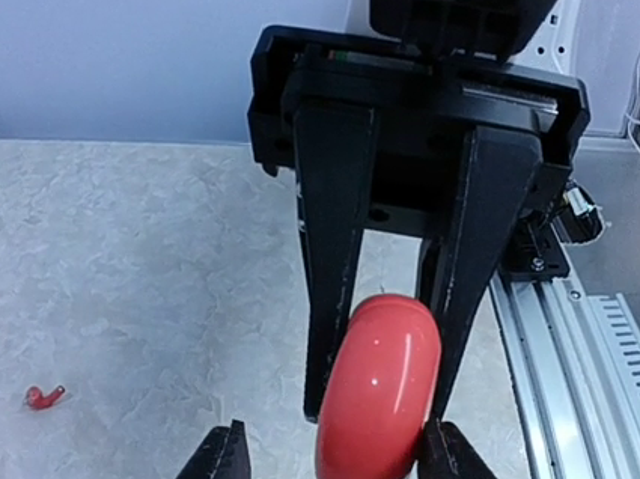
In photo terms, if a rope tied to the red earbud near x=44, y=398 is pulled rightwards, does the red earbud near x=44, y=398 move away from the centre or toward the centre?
Toward the centre.
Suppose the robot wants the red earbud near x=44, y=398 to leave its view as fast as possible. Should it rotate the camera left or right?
Right.
